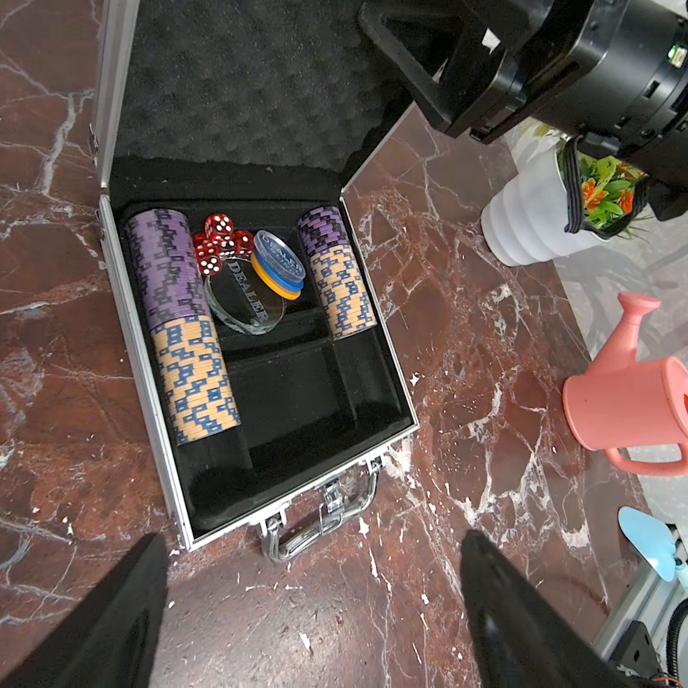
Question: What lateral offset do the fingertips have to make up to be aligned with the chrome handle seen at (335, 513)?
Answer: Centering the tool tip on the chrome handle seen at (335, 513) calls for a sideways translation of 1.9 cm to the right.

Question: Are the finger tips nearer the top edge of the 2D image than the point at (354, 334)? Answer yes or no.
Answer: No.

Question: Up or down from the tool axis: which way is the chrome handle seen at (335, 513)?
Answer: In the end effector's frame, the vertical direction toward the chrome handle seen at (335, 513) is down.

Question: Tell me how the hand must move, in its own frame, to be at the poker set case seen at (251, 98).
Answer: Measured from the fingertips in the tool frame, the poker set case seen at (251, 98) lies 3.6 cm to the left, 9.1 cm up and 21.7 cm forward.

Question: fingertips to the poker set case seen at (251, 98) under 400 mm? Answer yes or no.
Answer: yes

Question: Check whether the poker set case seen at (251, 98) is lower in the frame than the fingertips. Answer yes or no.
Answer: No.

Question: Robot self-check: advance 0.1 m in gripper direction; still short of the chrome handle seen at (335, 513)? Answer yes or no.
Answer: yes

